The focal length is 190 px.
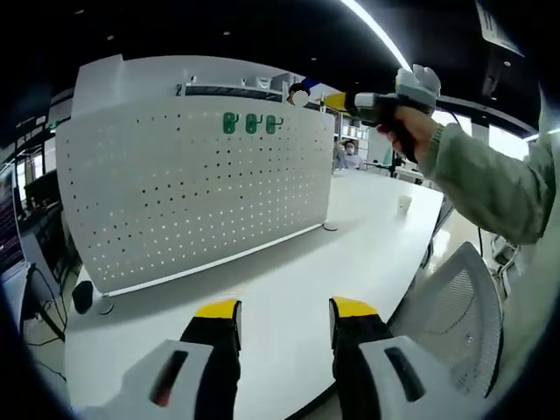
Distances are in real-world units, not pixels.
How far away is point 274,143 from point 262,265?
0.934 ft

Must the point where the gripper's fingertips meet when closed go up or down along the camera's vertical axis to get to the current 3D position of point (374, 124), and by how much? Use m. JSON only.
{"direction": "up", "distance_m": 0.190}

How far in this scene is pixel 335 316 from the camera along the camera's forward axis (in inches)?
3.41

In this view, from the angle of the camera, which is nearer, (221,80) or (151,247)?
(151,247)

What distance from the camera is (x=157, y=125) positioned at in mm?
240

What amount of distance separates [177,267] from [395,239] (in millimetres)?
641

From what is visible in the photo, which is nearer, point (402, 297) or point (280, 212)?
point (402, 297)

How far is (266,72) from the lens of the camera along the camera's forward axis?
2630mm

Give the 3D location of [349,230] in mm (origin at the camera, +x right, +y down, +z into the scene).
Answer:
(226, 56, 601)

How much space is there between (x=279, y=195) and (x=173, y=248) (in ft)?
0.930

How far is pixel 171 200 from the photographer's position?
30.5 centimetres

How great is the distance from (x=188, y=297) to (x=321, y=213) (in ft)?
1.546

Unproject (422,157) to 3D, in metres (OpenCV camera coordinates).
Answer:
(0.182, -0.073, 0.184)

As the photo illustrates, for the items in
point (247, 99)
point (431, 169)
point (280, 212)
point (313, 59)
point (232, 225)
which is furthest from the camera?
point (313, 59)

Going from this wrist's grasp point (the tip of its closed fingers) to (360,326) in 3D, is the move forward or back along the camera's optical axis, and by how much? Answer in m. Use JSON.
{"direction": "back", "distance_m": 0.050}

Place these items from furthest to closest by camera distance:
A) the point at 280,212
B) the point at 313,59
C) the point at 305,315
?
the point at 313,59, the point at 280,212, the point at 305,315

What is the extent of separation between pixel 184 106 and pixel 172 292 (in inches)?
14.26

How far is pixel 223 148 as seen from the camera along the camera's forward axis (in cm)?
33.9

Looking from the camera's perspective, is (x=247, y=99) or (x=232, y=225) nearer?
(x=247, y=99)

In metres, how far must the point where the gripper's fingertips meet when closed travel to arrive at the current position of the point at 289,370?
0.180

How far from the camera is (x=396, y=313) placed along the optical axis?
0.891 ft

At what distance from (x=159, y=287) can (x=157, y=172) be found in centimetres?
24.0

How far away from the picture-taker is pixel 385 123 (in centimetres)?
22.0

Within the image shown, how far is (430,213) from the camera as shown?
77.8cm

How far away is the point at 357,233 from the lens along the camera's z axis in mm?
583

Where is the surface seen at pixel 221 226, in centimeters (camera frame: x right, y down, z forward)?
(-13.5, 2.7, 39.3)

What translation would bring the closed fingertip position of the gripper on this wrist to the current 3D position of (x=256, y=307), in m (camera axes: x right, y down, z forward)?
(-0.045, 0.119, 0.180)
